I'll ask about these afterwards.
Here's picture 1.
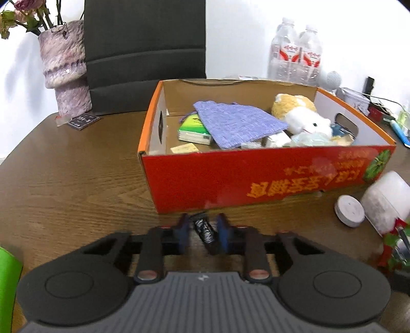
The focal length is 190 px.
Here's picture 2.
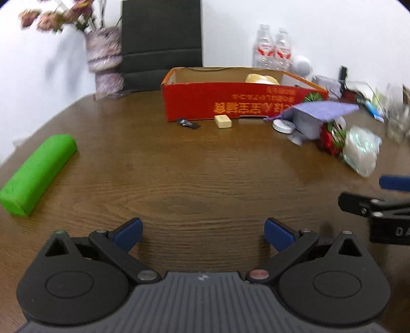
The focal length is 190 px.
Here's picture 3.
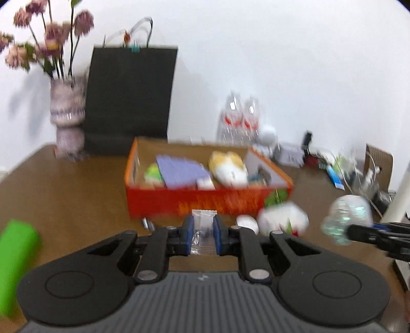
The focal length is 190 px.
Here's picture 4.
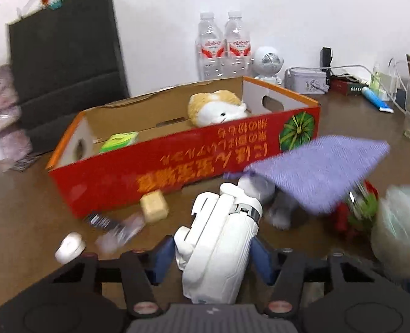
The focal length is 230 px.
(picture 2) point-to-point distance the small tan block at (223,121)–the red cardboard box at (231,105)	39 mm
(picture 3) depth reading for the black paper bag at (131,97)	457 mm
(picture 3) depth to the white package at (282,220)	306 mm
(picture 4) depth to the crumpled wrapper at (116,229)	205 mm
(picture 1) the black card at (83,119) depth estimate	347 mm
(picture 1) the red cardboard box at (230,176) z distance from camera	149 mm
